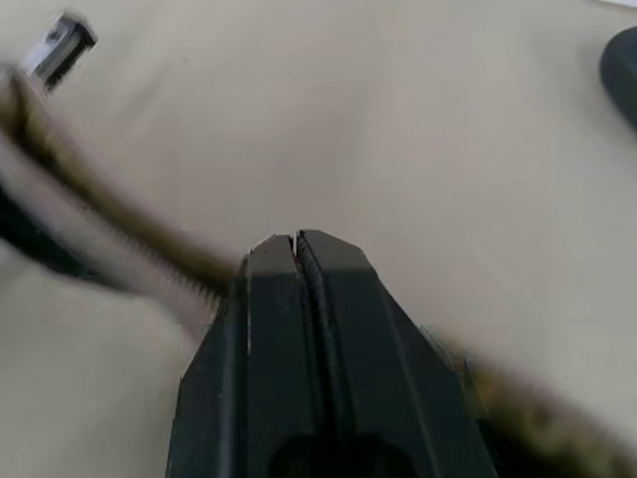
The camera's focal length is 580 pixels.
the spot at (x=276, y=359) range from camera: 63mm
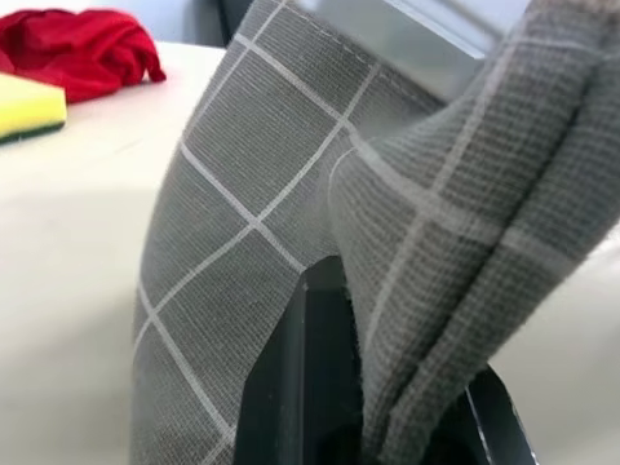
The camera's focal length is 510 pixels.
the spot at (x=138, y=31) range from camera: 525mm
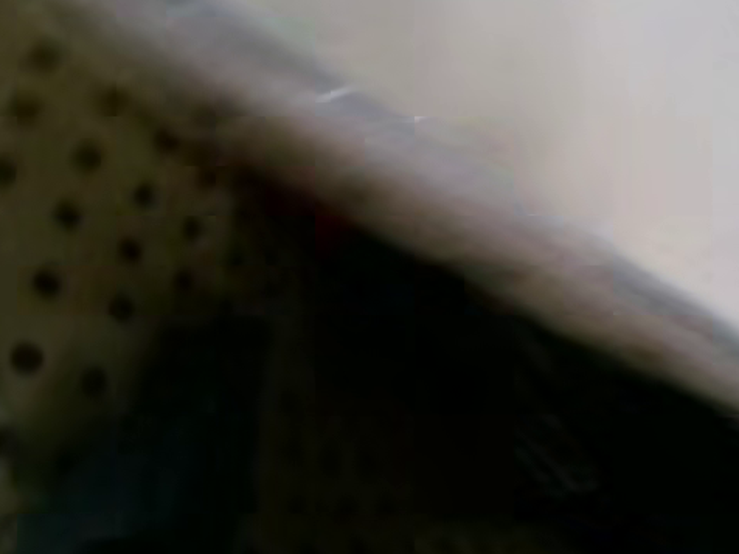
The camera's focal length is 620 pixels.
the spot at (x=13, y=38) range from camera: 86mm
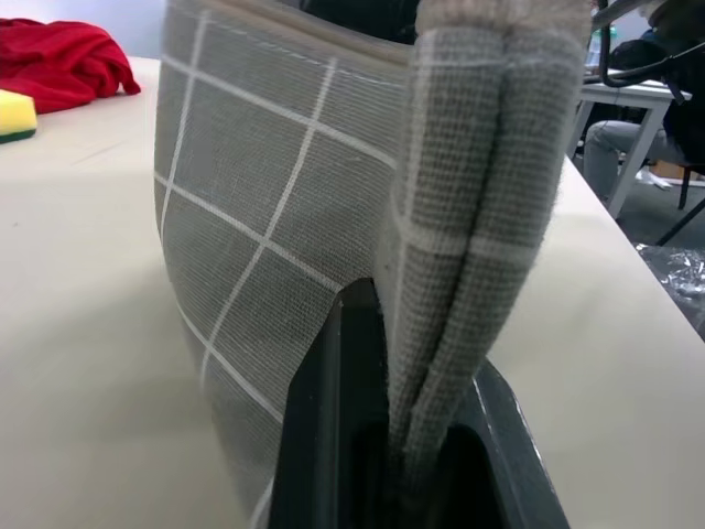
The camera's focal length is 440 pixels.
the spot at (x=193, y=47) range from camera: 118mm
